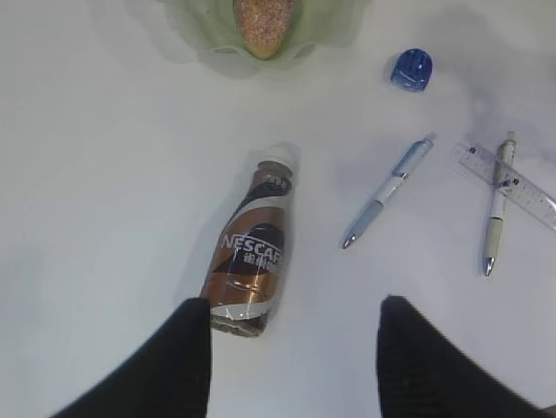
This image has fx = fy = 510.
Operator: Is the bottle seen at (248, 262) leftward or rightward of the gripper?
Robot: Left.
Operator: Give the straight-line distance between the ruler seen at (476, 158) and the tool tip. Roughly is fine.
Robot: Approximately 431 millimeters.
Operator: From the fingertips, how far forward (along the gripper axis) is the bottle seen at (248, 262)? Roughly is fine.
Robot: Roughly 258 millimeters ahead of the tips.
